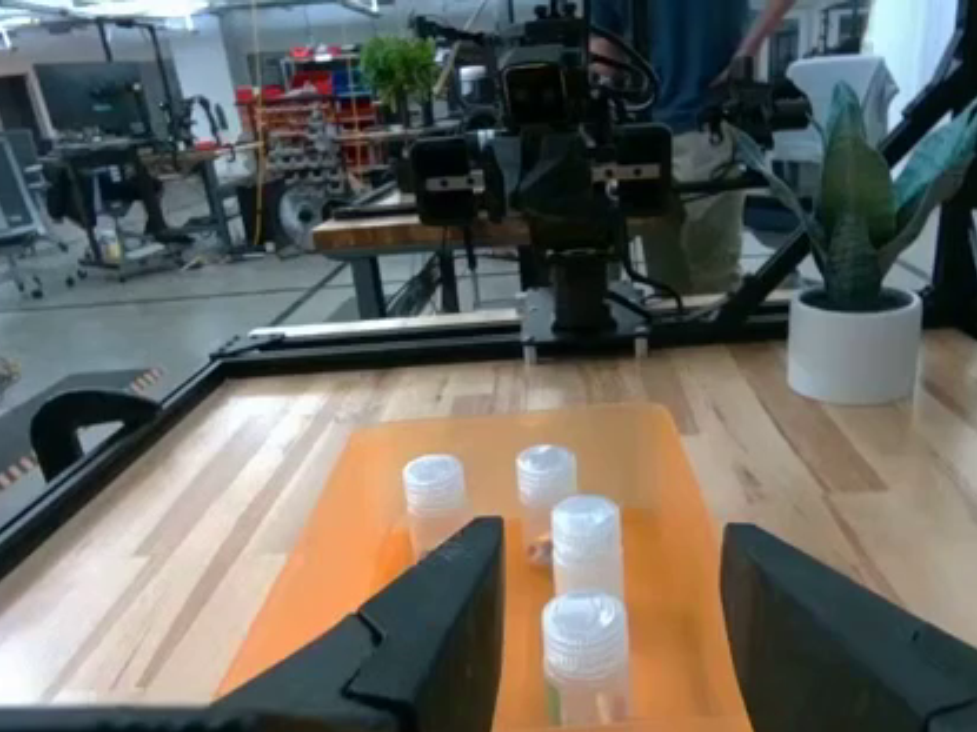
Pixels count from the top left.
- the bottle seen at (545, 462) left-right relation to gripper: Left.
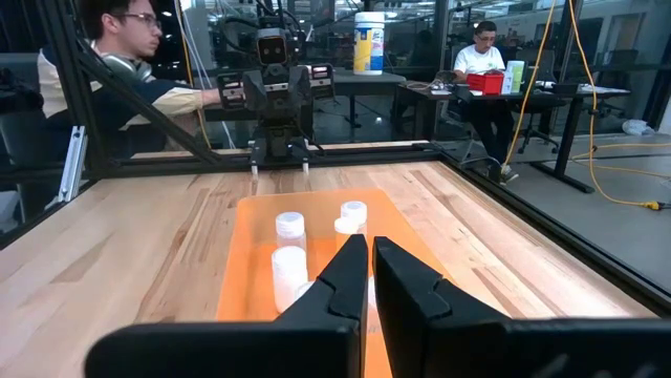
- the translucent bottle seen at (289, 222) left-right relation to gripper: Left.
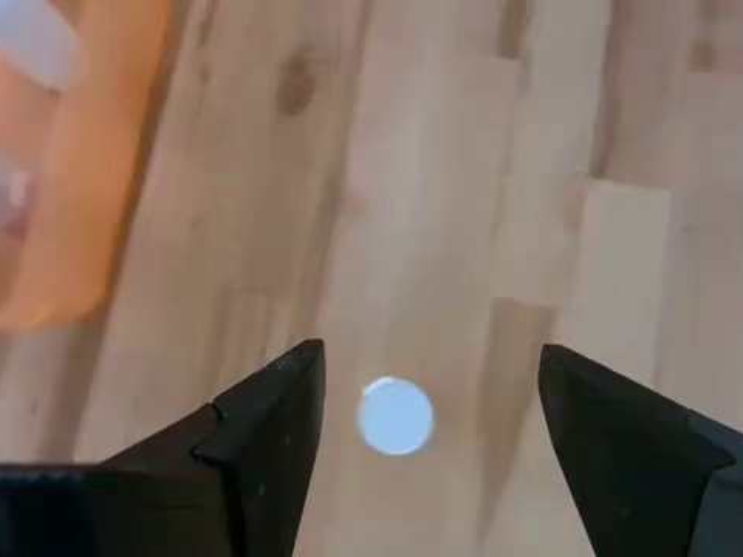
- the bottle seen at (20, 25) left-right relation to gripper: Left.
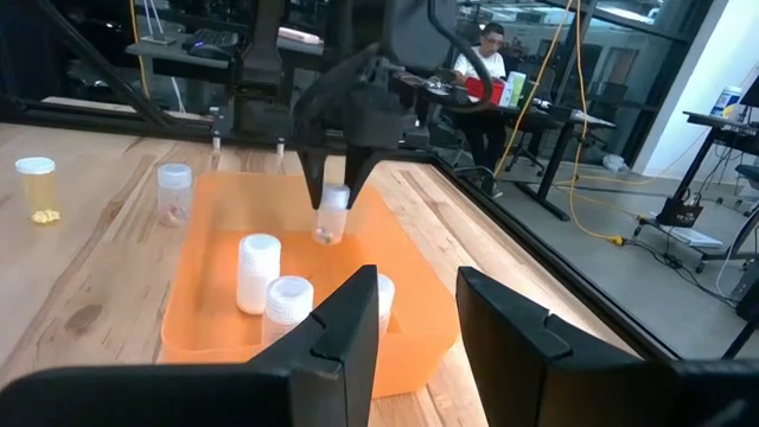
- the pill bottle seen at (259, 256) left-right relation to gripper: Left.
